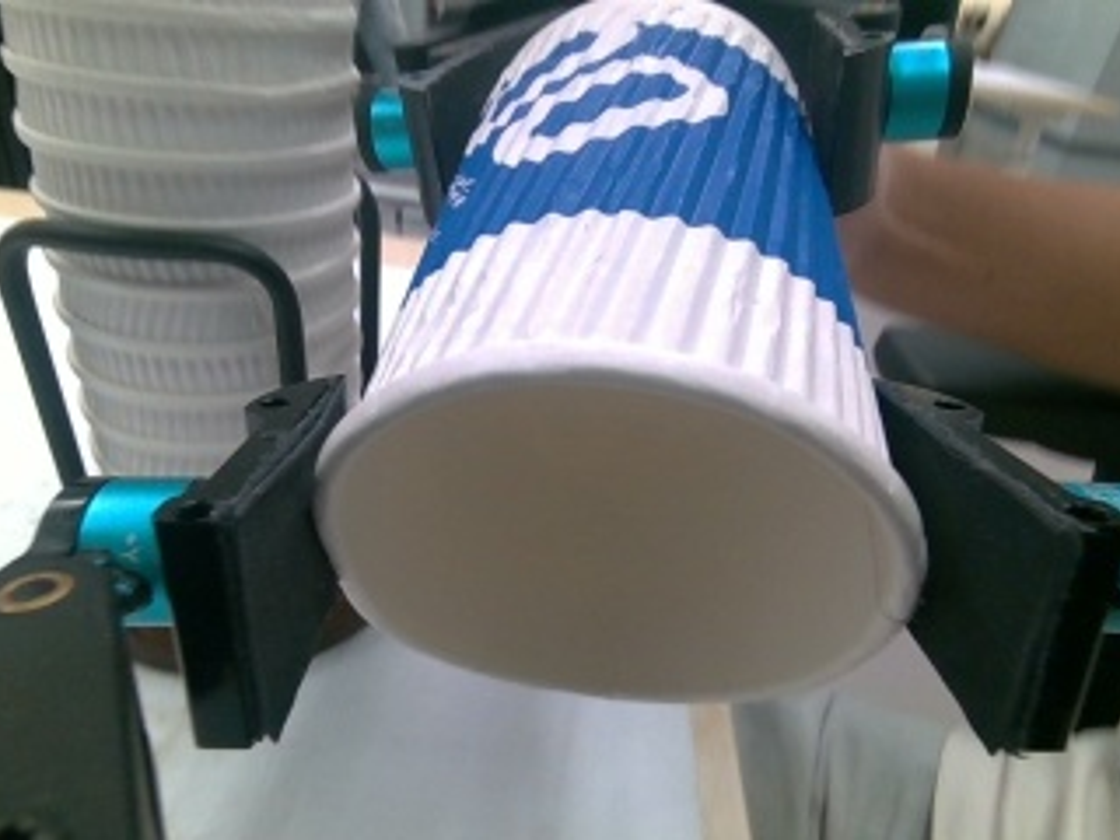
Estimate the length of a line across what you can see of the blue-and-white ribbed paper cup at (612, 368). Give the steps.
Physical size ≈ 5.9 cm
Edge pixels: (326, 449), (848, 302)
Size in pixels = √((848 − 326)² + (449 − 302)²) = 542 px
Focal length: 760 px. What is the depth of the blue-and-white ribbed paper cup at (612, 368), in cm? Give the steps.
Distance = focal length × physical size ÷ size in pixels = 760 × 5.9 ÷ 542 = 8.3 cm
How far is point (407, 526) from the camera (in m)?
0.08
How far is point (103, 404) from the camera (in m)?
0.19
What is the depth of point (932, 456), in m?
0.09
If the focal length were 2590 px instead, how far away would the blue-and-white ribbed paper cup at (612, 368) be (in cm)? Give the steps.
Distance = focal length × physical size ÷ size in pixels = 2590 × 5.9 ÷ 542 = 28.2 cm
